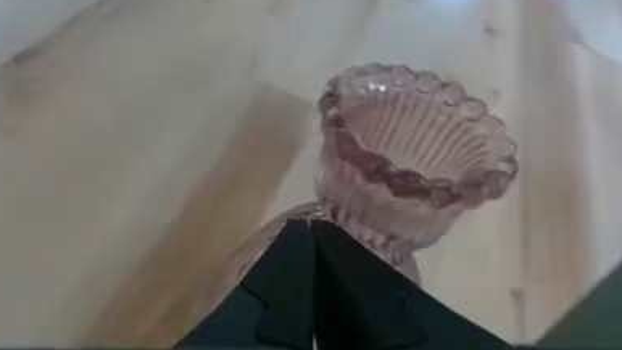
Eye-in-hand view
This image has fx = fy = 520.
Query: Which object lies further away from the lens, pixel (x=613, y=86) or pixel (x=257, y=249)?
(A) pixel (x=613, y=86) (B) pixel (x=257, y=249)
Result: (A) pixel (x=613, y=86)
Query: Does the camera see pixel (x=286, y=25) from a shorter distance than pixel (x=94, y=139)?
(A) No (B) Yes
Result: (A) No
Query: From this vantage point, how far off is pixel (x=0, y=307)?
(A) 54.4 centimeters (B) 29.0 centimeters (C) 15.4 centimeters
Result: (C) 15.4 centimeters
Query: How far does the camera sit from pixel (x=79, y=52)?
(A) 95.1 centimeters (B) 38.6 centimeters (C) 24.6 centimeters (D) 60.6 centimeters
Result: (C) 24.6 centimeters
